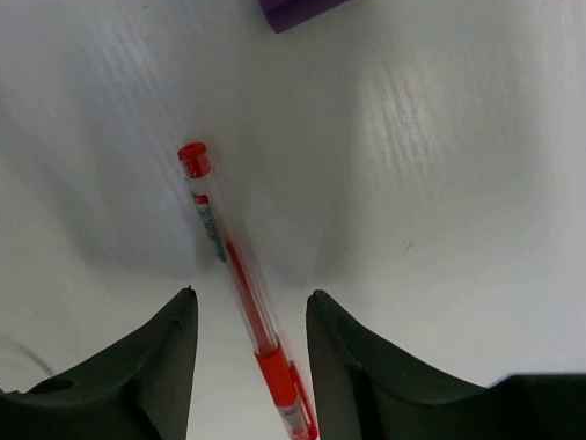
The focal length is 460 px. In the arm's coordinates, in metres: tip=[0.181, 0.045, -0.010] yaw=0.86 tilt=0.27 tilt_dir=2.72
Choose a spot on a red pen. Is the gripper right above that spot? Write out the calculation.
Red pen: pixel (280, 372)
Spot straight below the gripper: (253, 285)
Error right in the image ≈ 0.010 m
Error up in the image ≈ -0.040 m
Image right, in the arm's axes = (cos(yaw), sin(yaw)) = (cos(0.86), sin(0.86)) = (0.652, 0.758)
Image up, in the arm's axes = (-sin(yaw), cos(yaw)) = (-0.758, 0.652)
Move = error right · image right + error up · image up = 0.010 · (0.652, 0.758) + (-0.040) · (-0.758, 0.652) = (0.037, -0.019) m
New position = tip + move = (0.181, 0.045) + (0.037, -0.019) = (0.218, 0.026) m
Length of the move = √(0.037² + (-0.019)²) = 0.042 m
Lined up (within 0.02 m)? 0.042 ≥ 0.02, so no
